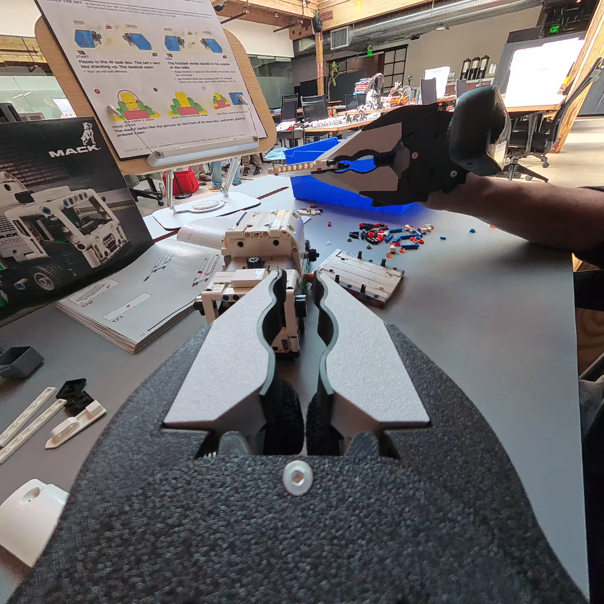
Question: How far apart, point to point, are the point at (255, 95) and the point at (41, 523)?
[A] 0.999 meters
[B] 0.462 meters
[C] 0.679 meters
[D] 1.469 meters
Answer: C

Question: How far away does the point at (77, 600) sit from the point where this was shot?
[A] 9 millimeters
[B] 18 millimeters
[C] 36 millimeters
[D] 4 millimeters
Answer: C

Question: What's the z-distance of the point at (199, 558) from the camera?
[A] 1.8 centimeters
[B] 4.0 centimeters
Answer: B

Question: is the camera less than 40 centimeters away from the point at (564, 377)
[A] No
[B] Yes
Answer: B

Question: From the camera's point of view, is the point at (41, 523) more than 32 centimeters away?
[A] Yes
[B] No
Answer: B

